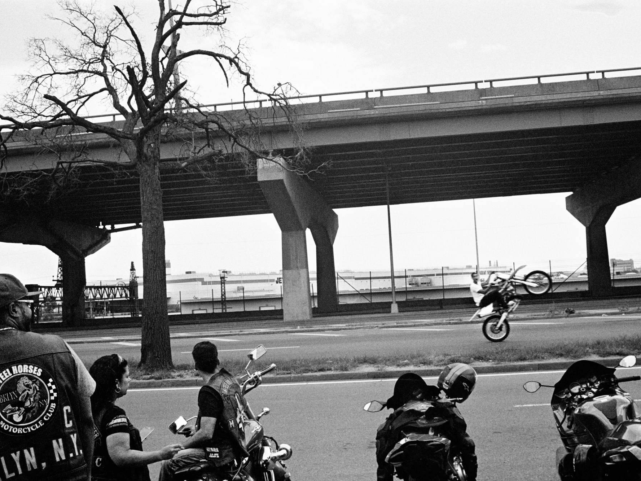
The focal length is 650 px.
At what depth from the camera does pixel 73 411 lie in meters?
3.05

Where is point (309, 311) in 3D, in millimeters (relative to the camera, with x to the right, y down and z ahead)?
(-575, 3642, 33466)

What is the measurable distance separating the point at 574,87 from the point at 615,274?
50744 mm

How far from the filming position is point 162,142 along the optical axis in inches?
589

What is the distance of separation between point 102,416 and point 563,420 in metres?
2.85

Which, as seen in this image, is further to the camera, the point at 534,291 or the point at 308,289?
the point at 308,289

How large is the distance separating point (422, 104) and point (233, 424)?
2571cm

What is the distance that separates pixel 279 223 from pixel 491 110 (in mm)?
11729

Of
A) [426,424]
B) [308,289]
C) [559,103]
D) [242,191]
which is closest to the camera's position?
[426,424]

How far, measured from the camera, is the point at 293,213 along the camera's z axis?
106 feet

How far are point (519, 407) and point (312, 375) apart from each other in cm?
418

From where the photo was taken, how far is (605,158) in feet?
123

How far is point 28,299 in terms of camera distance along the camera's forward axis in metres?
3.11

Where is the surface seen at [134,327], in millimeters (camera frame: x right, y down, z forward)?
(-10768, 5059, 37770)

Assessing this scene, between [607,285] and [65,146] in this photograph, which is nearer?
[65,146]

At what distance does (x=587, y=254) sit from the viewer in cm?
4892

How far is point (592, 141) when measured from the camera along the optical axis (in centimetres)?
3288

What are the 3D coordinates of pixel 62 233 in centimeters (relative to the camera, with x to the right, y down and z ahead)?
(-1859, -52, 4700)

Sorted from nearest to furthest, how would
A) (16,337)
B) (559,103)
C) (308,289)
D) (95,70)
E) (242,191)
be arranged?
(16,337) < (95,70) < (559,103) < (308,289) < (242,191)

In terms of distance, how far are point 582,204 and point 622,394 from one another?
47.1 m

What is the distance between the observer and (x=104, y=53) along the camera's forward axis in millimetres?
14724

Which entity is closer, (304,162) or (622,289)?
(304,162)

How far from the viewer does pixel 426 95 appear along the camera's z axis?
28.9 meters
